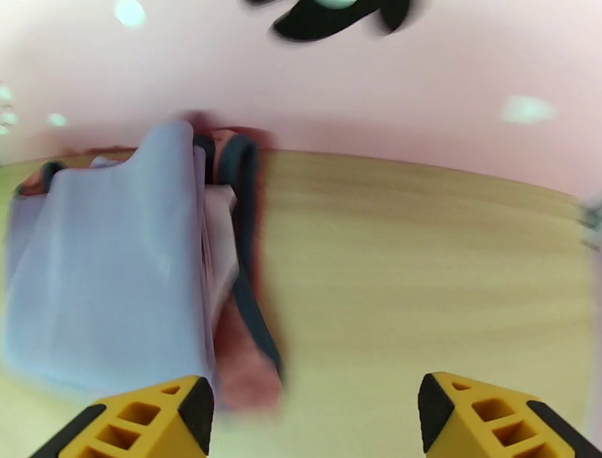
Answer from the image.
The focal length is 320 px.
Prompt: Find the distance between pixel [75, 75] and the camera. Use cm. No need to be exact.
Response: About 18 centimeters

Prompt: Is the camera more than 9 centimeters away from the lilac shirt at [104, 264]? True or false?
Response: True

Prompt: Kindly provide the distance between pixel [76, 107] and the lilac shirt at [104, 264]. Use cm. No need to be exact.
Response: About 16 centimeters

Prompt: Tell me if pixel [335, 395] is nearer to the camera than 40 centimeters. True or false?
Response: True

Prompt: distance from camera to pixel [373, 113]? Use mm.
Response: About 237 millimeters

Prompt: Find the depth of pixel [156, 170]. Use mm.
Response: About 197 millimeters

